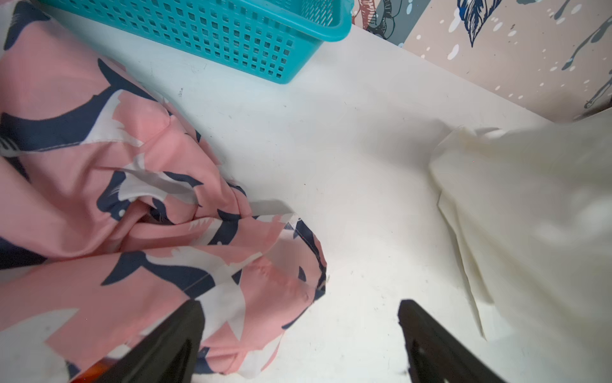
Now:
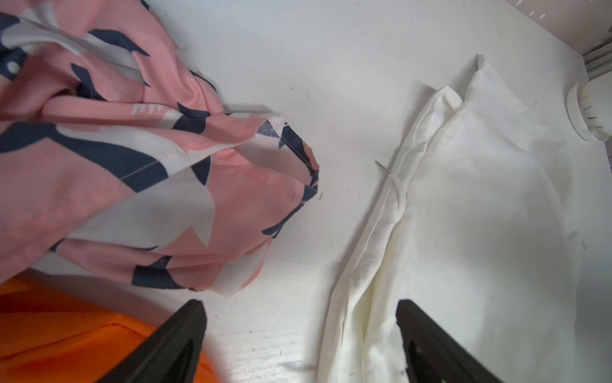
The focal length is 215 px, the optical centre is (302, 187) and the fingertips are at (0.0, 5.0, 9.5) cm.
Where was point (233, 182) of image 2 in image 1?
[259, 282]
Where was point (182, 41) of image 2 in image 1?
[221, 155]
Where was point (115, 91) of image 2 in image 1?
[180, 217]
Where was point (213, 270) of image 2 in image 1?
[240, 357]
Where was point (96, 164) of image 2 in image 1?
[170, 282]
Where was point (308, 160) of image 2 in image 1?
[317, 252]
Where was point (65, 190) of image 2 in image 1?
[148, 303]
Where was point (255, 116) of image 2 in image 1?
[277, 219]
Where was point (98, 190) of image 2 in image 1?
[168, 300]
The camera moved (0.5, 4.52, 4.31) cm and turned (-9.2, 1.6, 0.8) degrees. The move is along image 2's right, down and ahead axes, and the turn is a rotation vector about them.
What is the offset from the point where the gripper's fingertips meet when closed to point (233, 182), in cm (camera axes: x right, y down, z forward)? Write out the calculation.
In image 1: (259, 282)
Lens distortion: small, but non-square pixels can throw off triangulation
Depth by eye: about 13.9 cm
Right of the camera = (x - centre x) * depth / focal length = (233 - 302) * 13.9 / 215 = -4.5 cm
Down from the camera = (y - centre y) * depth / focal length = (182 - 187) * 13.9 / 215 = -0.3 cm
Offset = (right, down, depth) - fingertips = (-4.5, -0.3, 13.9) - (0.0, 5.0, 9.5) = (-4.5, -5.3, 4.4) cm
If I closed now, would that point be between the fingertips? no
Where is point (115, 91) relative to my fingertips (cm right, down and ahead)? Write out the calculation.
In image 1: (180, 217)
Lens distortion: small, but non-square pixels can throw off triangulation
Depth by eye: about 12.2 cm
Right of the camera: about -10.7 cm
Down from the camera: about -5.1 cm
Offset = (right, down, depth) - fingertips = (-10.7, -5.1, 12.2) - (0.0, 5.0, 9.5) = (-10.7, -10.1, 2.7) cm
If I closed now, would that point be between the fingertips? no
